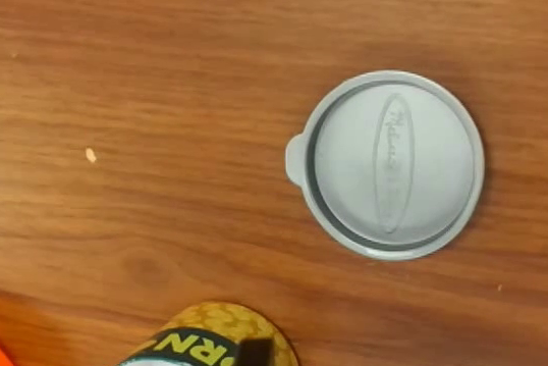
| breadth of the grey round lid @ x=385, y=153 | 6.5 cm |
